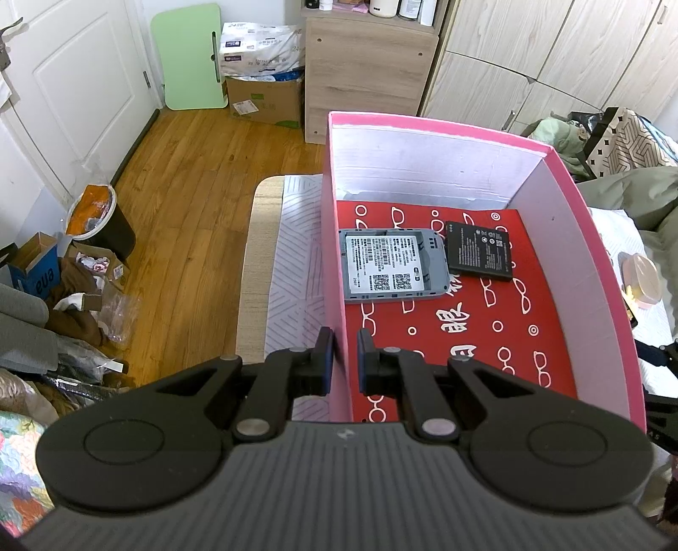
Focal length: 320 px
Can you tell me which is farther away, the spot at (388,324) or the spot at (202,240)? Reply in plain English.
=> It's the spot at (202,240).
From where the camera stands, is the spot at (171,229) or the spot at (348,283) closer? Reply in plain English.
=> The spot at (348,283) is closer.
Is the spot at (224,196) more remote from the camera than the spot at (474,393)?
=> Yes.
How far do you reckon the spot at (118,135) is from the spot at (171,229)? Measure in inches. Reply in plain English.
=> The distance is about 23.9 inches.
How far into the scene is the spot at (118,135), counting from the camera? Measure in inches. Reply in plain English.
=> The depth is 43.8 inches.
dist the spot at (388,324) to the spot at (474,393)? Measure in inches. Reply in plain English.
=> It comes to 6.6 inches.
